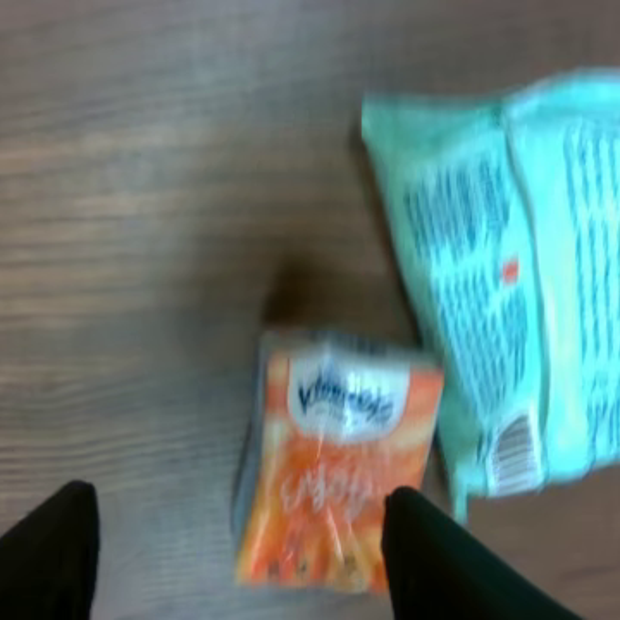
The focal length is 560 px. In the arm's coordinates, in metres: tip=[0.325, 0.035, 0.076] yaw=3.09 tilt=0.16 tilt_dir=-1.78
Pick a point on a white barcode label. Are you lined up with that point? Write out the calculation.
White barcode label: pixel (514, 457)
Where the gripper would land: (241, 347)
Error right in the image ≈ 0.080 m
Error up in the image ≈ -0.027 m
Image right, in the arm's axes = (cos(yaw), sin(yaw)) = (cos(3.09), sin(3.09)) = (-0.999, 0.052)
Image up, in the arm's axes = (-sin(yaw), cos(yaw)) = (-0.052, -0.999)
Move = error right · image right + error up · image up = 0.080 · (-0.999, 0.052) + (-0.027) · (-0.052, -0.999) = (-0.079, 0.031) m
New position = tip + move = (0.325, 0.035) + (-0.079, 0.031) = (0.246, 0.066) m
Distance to move = √((-0.079)² + 0.031²) = 0.085 m
Lined up (within 0.02 m)? 0.085 ≥ 0.02, so no
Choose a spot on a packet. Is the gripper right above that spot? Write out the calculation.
Packet: pixel (348, 390)
Where the gripper would land: (241, 347)
Error right in the image ≈ 0.027 m
Error up in the image ≈ 0.001 m
Image right, in the arm's axes = (cos(yaw), sin(yaw)) = (cos(3.09), sin(3.09)) = (-0.999, 0.052)
Image up, in the arm's axes = (-sin(yaw), cos(yaw)) = (-0.052, -0.999)
Move = error right · image right + error up · image up = 0.027 · (-0.999, 0.052) + 0.001 · (-0.052, -0.999) = (-0.027, 0.000) m
New position = tip + move = (0.325, 0.035) + (-0.027, 0.000) = (0.298, 0.035) m
Distance to move = √((-0.027)² + 0.000²) = 0.027 m
Lined up (within 0.02 m)? 0.027 ≥ 0.02, so no
